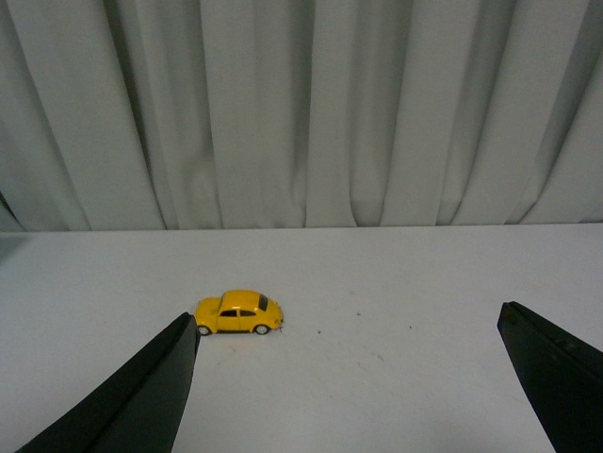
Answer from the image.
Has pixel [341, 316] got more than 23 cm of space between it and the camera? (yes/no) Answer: Yes
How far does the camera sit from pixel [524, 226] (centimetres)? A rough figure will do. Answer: ~65 cm
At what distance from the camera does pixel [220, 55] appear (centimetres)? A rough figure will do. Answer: ~47 cm
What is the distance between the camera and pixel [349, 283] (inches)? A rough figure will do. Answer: ~20 in
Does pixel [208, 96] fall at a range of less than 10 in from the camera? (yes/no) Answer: No
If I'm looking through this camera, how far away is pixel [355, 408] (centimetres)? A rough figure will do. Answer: ~36 cm
